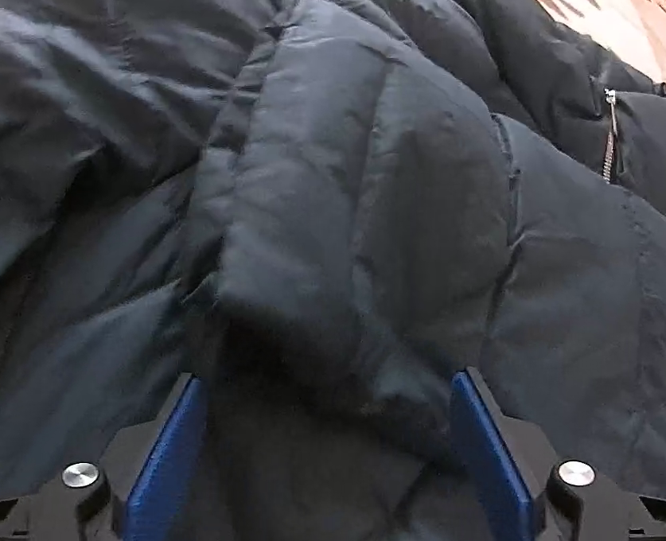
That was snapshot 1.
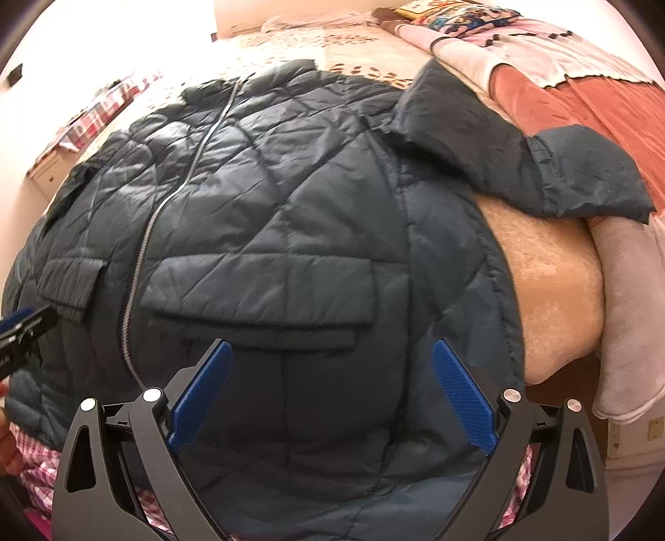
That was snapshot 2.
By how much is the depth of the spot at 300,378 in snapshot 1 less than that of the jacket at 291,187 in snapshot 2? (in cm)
6.3 centimeters
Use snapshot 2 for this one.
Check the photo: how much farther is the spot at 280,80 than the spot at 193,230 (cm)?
about 15.3 centimeters
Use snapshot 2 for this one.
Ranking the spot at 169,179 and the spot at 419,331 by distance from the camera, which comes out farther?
the spot at 169,179
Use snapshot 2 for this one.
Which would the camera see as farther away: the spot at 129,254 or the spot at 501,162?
the spot at 501,162
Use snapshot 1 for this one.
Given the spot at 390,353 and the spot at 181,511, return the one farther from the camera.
the spot at 390,353
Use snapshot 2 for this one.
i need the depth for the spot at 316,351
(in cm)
about 13.1 centimeters
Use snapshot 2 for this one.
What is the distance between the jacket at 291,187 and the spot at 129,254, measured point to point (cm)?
about 14.2 centimeters
